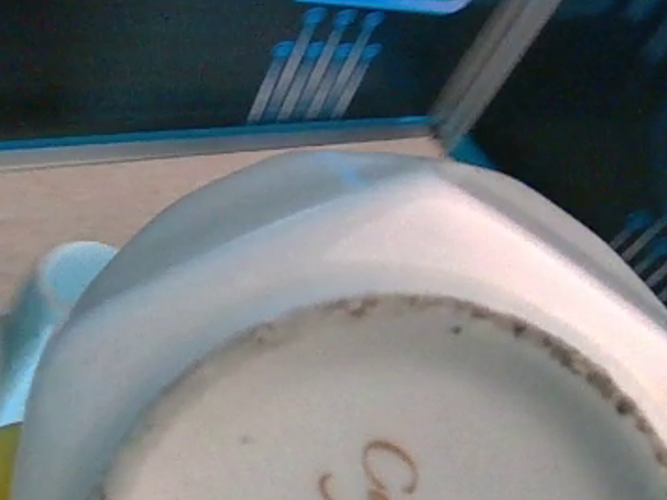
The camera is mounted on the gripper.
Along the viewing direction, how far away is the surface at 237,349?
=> Around 5.2 centimetres.
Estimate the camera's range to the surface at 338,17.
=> Its depth is about 68.7 centimetres.
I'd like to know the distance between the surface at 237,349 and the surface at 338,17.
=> It's about 67.5 centimetres.
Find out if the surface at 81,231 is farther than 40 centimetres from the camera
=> Yep.
